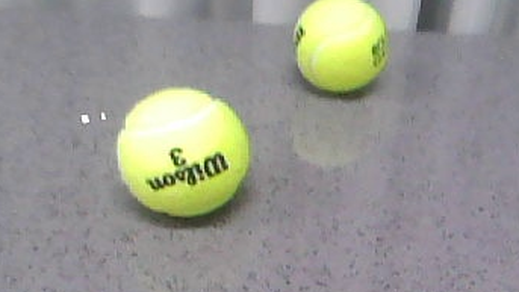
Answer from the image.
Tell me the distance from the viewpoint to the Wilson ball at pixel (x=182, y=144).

37.5 cm

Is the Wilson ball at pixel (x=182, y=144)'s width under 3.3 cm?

no

